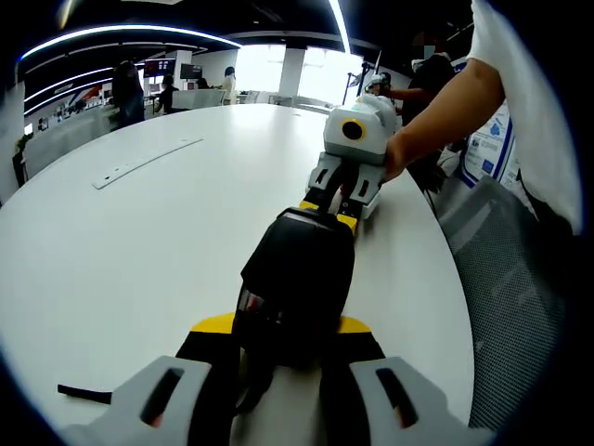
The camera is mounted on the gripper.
1. Next: pixel (x=366, y=171) or pixel (x=196, y=326), which is closer to the camera?
pixel (x=196, y=326)
2. Next: pixel (x=349, y=115) or pixel (x=180, y=161), which is closer to the camera?
pixel (x=349, y=115)
3. Next: pixel (x=287, y=118) or pixel (x=237, y=126), which is closer to the camera?
pixel (x=237, y=126)
4. Estimate how far from the lens pixel (x=425, y=214) is. Answer in cm.
~31.9 cm
5. In the actual world, pixel (x=237, y=126) is how far from pixel (x=425, y=214)? Answer in cm.
~60.0 cm
